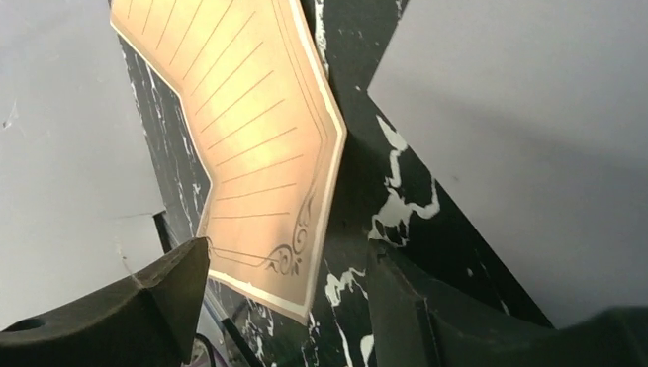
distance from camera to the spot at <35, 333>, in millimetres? around 63 mm
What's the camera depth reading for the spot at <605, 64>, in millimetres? around 76 mm
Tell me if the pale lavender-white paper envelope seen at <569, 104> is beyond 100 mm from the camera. no
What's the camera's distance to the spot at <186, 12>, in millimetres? around 230 mm
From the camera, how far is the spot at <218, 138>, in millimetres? around 258 mm
